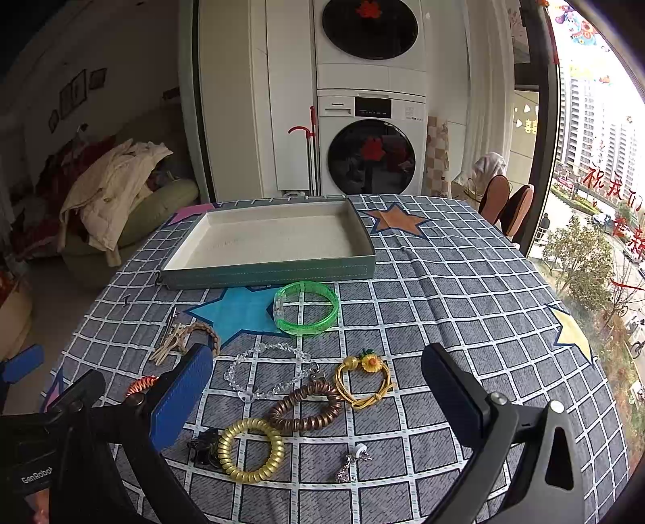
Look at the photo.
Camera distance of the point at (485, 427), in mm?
50 millimetres
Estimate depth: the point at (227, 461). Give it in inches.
5.5 inches
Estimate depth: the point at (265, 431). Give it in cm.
16.4 centimetres
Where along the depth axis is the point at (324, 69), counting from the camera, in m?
0.960 metres
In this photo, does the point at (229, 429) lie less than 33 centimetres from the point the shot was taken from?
Yes
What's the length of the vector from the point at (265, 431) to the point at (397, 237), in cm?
35.3 centimetres
